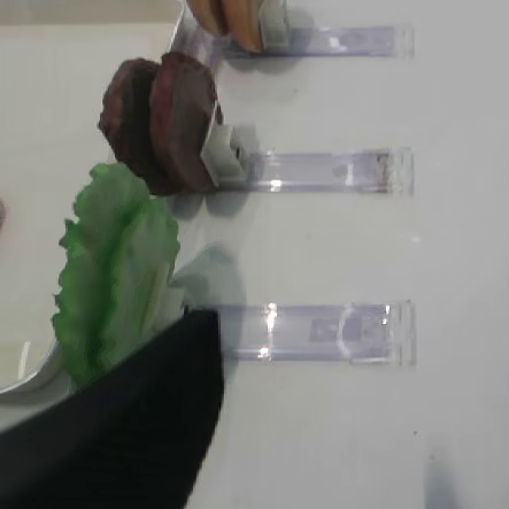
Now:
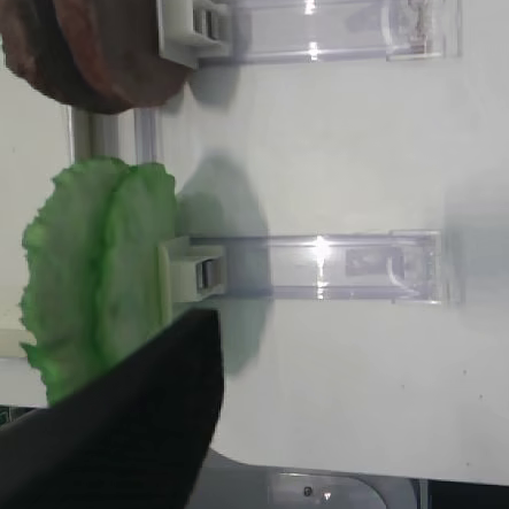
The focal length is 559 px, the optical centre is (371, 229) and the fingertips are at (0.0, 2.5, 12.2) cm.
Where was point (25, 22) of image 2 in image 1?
[124, 103]
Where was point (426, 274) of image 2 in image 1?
[383, 339]
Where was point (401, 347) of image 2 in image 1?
[355, 408]
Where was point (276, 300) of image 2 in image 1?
[241, 362]
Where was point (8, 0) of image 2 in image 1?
[119, 88]
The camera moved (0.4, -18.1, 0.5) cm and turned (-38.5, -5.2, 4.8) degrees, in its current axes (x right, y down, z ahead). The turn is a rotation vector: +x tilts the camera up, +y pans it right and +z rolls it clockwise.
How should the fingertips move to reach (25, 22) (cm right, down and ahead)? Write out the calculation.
Match in image 1: (124, 103)
Lens distortion: small
With the camera's turn undone = (124, 103) rotated by (38.5, 5.2, -4.8) degrees = (42, -403)
Shift in y = -403 - 22 = -425 px
Pixels from centre = -403 - 229 = -632 px
Depth = (focal length * move down - pixels from centre * move ahead) / shift = (559 * (-18.1) - (-632) * 0.5) / (-425) = (-10117.9 - (-316)) / (-425) = -9801.9 / (-425) = 23.1 cm
Right of the camera ≈ -14.2 cm
Down from the camera ≈ -8.4 cm
Offset = (right, down, depth) - fingertips = (-14.2, -8.4, 23.1) - (0.0, 2.5, 12.2) = (-14.2, -10.9, 10.9) cm
Would closing now pinch that exact spot? no
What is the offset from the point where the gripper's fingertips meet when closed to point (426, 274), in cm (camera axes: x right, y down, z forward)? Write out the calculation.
Match in image 1: (383, 339)
Lens distortion: small
With the camera's turn undone = (383, 339) rotated by (38.5, 5.2, -4.8) degrees = (433, -65)
Shift in y = -65 - 274 = -339 px
Pixels from centre = -65 - 229 = -294 px
Depth = (focal length * move down - pixels from centre * move ahead) / shift = (559 * (-18.1) - (-294) * 0.5) / (-339) = (-10117.9 - (-147)) / (-339) = -9970.9 / (-339) = 29.4 cm
Right of the camera = (x - centre x) * depth / focal length = (426 - 371) * 29.4 / 559 = 2.9 cm
Down from the camera = (y - centre y) * depth / focal length = (274 - 229) * 29.4 / 559 = 2.4 cm
Offset = (right, down, depth) - fingertips = (2.9, 2.4, 29.4) - (0.0, 2.5, 12.2) = (2.9, -0.1, 17.2) cm
Would closing now pinch that exact spot? no
